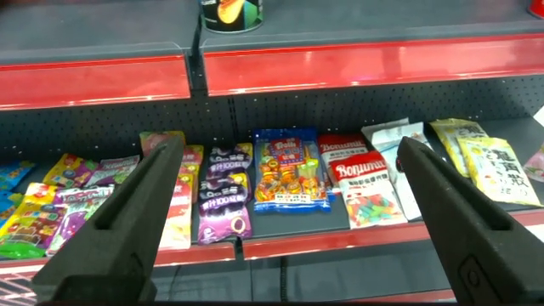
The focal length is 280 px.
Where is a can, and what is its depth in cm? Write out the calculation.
Position in the image: (231, 16)
Edge pixels: (202, 16), (262, 16)
Size in the image = 262 - 202 = 60 px
Physical size ≈ 6.0 cm
Distance = focal length · physical size / size in the image = 280 · 6.0 / 60 = 28.0 cm
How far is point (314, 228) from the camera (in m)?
0.578
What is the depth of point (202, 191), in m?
0.631
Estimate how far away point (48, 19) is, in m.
0.313
